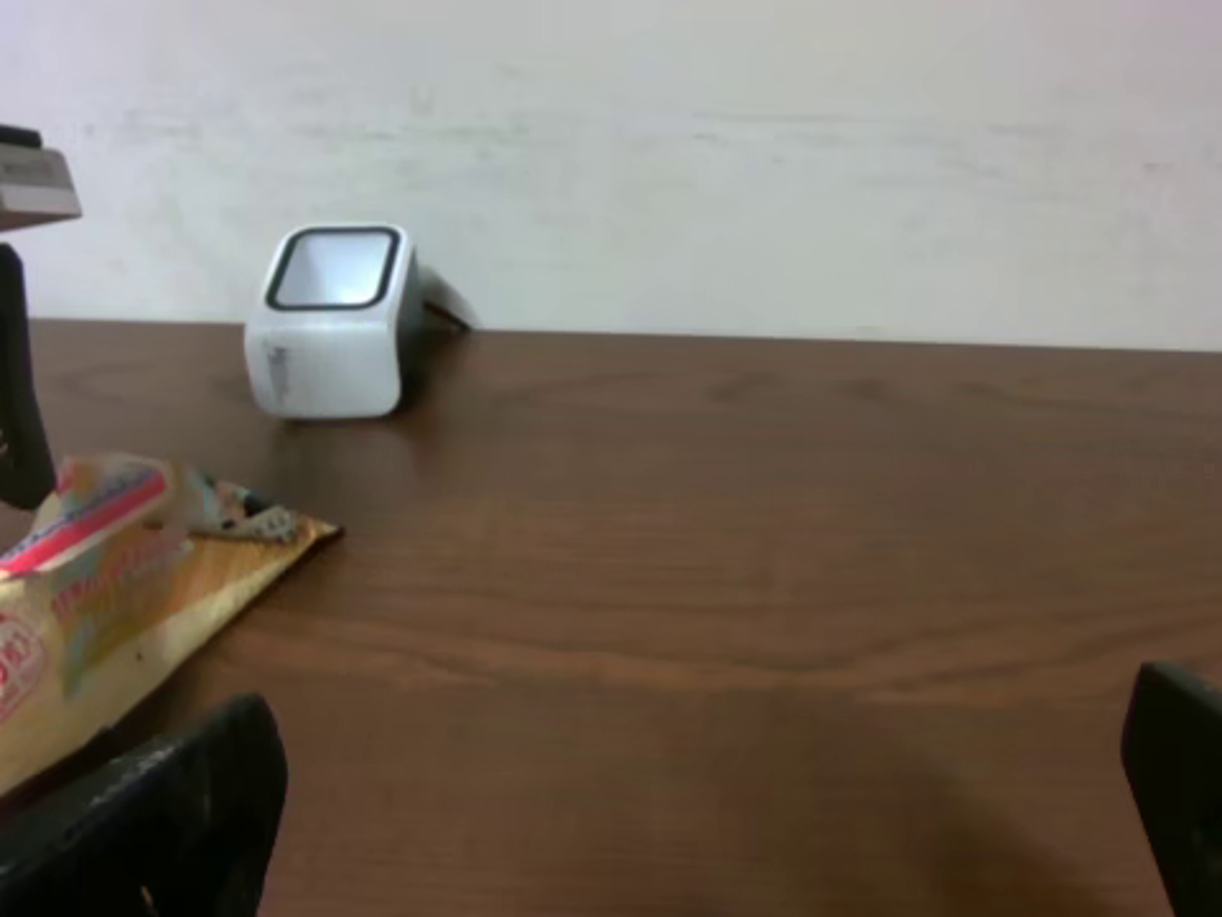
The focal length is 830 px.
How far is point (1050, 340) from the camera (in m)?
0.598
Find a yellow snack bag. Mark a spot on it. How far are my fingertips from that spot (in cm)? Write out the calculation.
Where the fingertips would meet: at (683, 758), depth: about 9.5 cm
Yellow snack bag: at (26, 661), depth: about 24.3 cm
Ahead = object depth - fingertip depth = 24.3 - 9.5 = 14.8 cm
Right of the fingertips: about -19.6 cm
Down from the fingertips: about 2.6 cm
Total distance = sqrt(ahead^2 + right^2 + down^2) = sqrt(14.8^2 + (-19.6)^2 + 2.6^2) = 24.7 cm
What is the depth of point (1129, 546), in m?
0.397
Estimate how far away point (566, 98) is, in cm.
53.2
